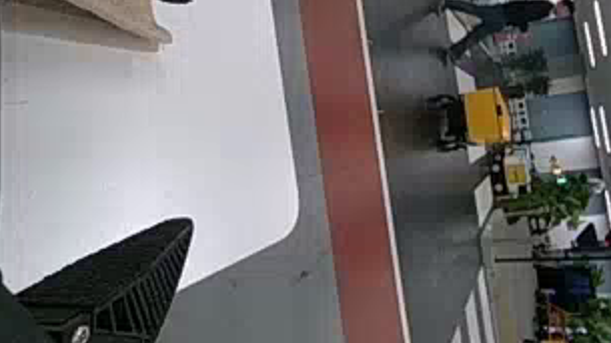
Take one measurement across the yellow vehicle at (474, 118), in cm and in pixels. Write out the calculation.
Actual size ≈ 71.7 cm
Opposite edges: (442, 123), (509, 114)
Size in pixels = √((509 - 442)² + (123 - 114)²) = 68 px
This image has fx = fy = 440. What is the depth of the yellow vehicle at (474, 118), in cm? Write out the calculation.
Depth = focal length × actual size / size in pixels = 440 × 71.7 / 68 = 463.9 cm
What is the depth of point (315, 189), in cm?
212.1
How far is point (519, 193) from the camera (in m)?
8.14
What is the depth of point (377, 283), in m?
2.65
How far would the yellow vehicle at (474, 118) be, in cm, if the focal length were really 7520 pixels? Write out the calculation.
Depth = focal length × actual size / size in pixels = 7520 × 71.7 / 68 = 7929.2 cm
